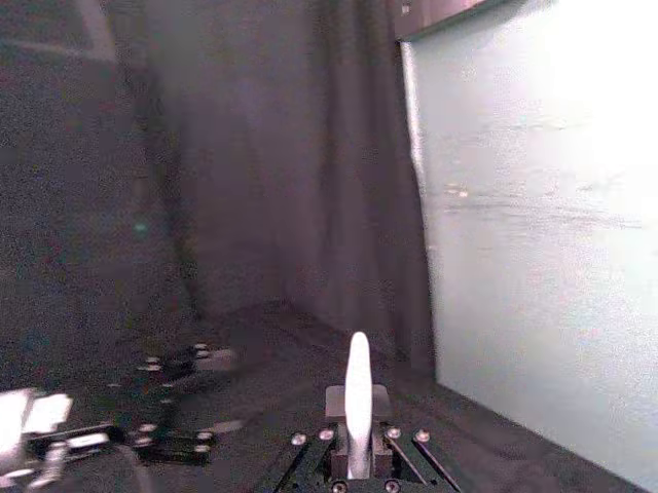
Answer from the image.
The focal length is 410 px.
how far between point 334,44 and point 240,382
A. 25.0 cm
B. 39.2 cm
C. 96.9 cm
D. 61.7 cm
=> D
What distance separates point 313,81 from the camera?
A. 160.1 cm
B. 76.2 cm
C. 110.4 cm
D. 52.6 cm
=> B
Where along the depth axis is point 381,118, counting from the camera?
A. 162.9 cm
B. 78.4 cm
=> B
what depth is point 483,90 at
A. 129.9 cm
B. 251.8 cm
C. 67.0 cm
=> C
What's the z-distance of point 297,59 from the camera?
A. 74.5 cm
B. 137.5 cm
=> A
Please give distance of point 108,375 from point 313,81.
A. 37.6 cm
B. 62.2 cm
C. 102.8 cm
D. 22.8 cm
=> B
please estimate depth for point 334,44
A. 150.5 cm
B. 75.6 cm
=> B
